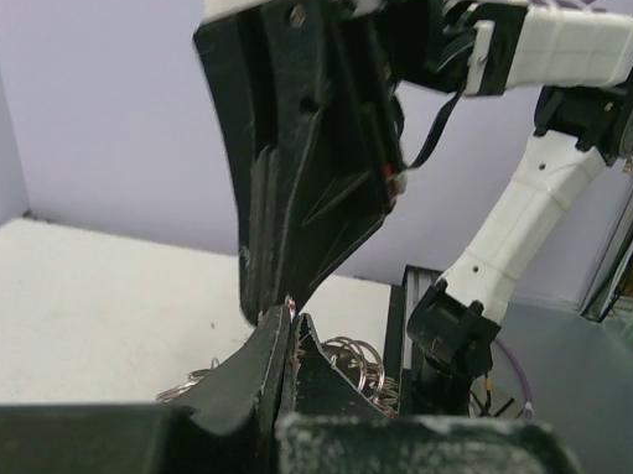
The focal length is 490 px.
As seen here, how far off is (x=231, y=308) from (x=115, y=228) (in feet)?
1.23

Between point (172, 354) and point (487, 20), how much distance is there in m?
0.51

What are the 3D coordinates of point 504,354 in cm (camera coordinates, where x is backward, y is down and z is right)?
(-68.0, 16.6, 26.4)

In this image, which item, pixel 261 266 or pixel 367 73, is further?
pixel 367 73

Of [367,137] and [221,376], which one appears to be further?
[367,137]

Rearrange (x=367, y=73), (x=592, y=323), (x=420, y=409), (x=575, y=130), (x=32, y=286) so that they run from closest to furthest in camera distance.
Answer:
(x=367, y=73) → (x=575, y=130) → (x=420, y=409) → (x=32, y=286) → (x=592, y=323)

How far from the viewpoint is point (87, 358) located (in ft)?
1.94

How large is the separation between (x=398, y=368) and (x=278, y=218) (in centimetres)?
50.8

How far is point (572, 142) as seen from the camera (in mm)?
471

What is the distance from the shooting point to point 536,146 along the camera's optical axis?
0.49 metres

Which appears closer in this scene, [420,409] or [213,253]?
[420,409]

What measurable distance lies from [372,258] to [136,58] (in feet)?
1.67

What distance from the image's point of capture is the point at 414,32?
0.851 feet

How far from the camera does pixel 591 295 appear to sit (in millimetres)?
773

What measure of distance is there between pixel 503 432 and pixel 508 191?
1.682 ft

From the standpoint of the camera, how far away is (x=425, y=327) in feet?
1.72

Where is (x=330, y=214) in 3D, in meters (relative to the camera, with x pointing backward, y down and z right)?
(-0.197, -0.009, 0.005)

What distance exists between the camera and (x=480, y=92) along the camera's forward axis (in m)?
0.31

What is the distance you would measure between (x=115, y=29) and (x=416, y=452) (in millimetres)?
883

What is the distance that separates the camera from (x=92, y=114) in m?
0.85

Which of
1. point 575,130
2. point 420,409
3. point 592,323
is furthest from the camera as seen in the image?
point 592,323

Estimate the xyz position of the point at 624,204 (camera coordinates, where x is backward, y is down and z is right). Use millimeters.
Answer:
(-714, -46, 448)

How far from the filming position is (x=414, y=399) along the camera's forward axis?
1.881 feet
